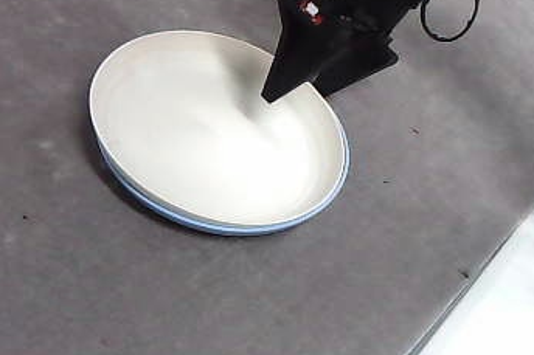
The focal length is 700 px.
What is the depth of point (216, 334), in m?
0.469
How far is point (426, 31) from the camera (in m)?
0.772
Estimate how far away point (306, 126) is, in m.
0.602
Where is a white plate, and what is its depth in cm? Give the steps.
Pixel: (219, 158)
Edges: (97, 74), (336, 193)
Span in the image = √((336 - 97)² + (193 - 74)²) = 267 px
Real span ≈ 20.3 cm
Depth = focal length · real span / span in the image = 700 · 20.3 / 267 = 53.2 cm
